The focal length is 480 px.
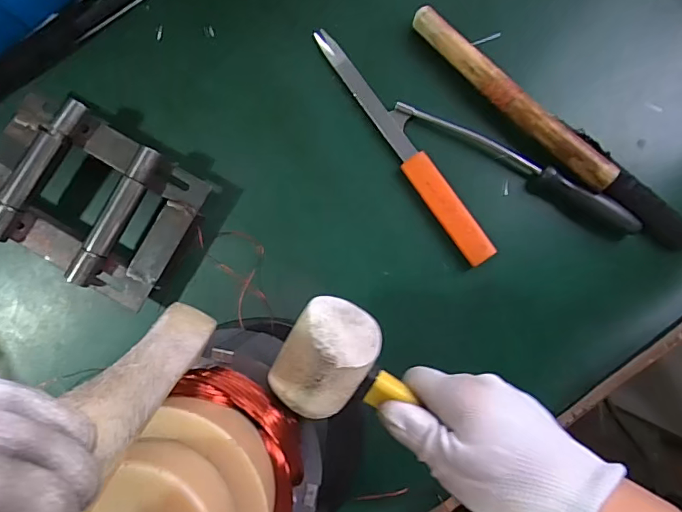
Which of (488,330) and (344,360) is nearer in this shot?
(344,360)

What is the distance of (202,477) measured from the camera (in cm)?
23.4

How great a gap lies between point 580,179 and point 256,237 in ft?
1.000

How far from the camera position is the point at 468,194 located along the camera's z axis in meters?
0.461

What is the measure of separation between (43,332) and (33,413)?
40.8 cm

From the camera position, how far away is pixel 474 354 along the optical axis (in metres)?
0.458

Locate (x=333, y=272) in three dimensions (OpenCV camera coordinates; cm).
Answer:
(-0.7, 1.5, 46.3)

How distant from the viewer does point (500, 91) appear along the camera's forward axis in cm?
44.2

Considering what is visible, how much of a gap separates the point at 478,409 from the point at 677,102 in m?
0.400

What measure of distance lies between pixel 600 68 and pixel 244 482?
0.458 meters

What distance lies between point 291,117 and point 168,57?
13.7 centimetres

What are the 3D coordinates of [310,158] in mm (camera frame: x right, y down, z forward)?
(-30, -95, 471)

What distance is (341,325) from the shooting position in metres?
0.268

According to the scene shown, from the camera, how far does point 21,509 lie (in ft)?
0.307

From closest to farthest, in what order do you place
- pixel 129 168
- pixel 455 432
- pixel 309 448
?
pixel 455 432 < pixel 309 448 < pixel 129 168

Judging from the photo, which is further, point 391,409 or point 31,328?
point 31,328

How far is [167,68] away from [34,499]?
1.524 feet

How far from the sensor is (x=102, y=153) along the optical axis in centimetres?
44.8

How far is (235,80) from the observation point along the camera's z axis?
0.483m

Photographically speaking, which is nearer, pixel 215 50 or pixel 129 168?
pixel 129 168

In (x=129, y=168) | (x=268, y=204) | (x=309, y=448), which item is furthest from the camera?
(x=268, y=204)

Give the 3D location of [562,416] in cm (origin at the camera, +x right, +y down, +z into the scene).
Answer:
(20.9, 15.1, 45.4)

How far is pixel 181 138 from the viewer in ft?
1.567
